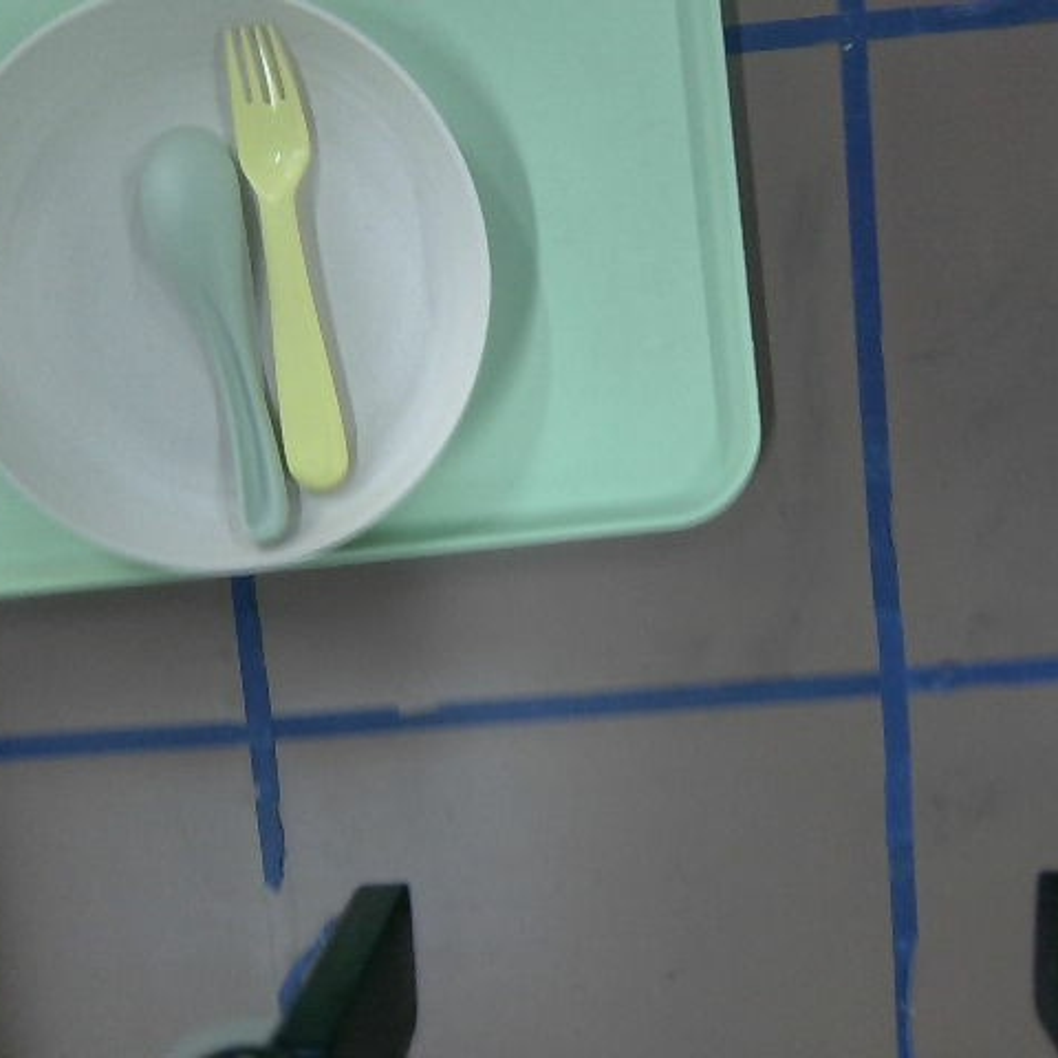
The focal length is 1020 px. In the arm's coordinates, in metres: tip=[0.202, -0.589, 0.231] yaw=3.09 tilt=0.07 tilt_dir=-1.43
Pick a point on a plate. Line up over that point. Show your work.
Plate: pixel (76, 369)
Where the gripper would land: (687, 663)
Gap right in the image ≈ -0.225 m
Gap up in the image ≈ 0.118 m
Image right, in the arm's axes = (cos(yaw), sin(yaw)) = (cos(3.09), sin(3.09)) = (-0.999, 0.052)
Image up, in the arm's axes = (-sin(yaw), cos(yaw)) = (-0.052, -0.999)
Move = gap right × image right + gap up × image up = -0.225 × (-0.999, 0.052) + 0.118 × (-0.052, -0.999) = (0.219, -0.130) m
Target = tip + move = (0.202, -0.589) + (0.219, -0.130) = (0.421, -0.719) m
Length of the move = √(0.219² + (-0.130)²) = 0.255 m
Lined up to begin with (within 0.02 m)? 0.255 ≥ 0.02, so no
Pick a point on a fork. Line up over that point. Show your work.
Fork: pixel (272, 137)
Where the gripper would land: (687, 663)
Gap right in the image ≈ -0.144 m
Gap up in the image ≈ 0.196 m
Image right, in the arm's axes = (cos(yaw), sin(yaw)) = (cos(3.09), sin(3.09)) = (-0.999, 0.052)
Image up, in the arm's axes = (-sin(yaw), cos(yaw)) = (-0.052, -0.999)
Move = gap right × image right + gap up × image up = -0.144 × (-0.999, 0.052) + 0.196 × (-0.052, -0.999) = (0.134, -0.203) m
Target = tip + move = (0.202, -0.589) + (0.134, -0.203) = (0.336, -0.792) m
Length of the move = √(0.134² + (-0.203)²) = 0.243 m
Lined up to begin with (within 0.02 m)? 0.243 ≥ 0.02, so no
